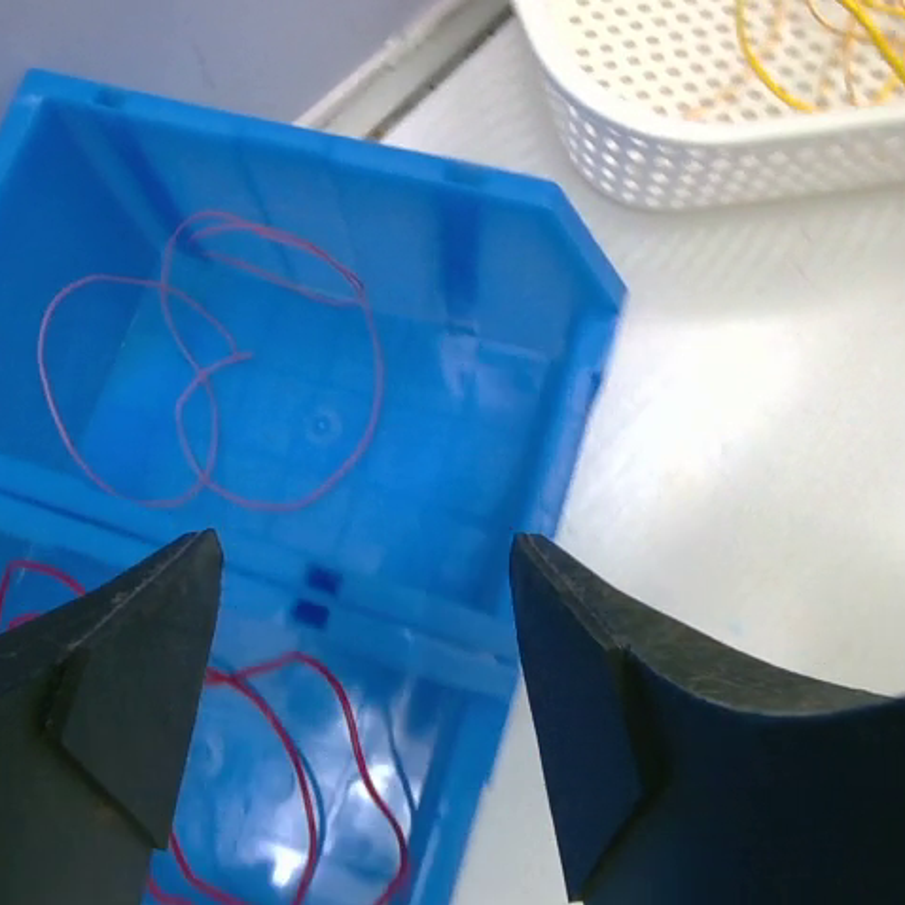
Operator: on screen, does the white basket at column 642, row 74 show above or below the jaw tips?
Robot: Above.
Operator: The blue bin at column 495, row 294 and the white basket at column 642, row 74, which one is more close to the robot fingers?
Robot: The blue bin.
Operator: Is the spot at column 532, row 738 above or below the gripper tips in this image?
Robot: Below.
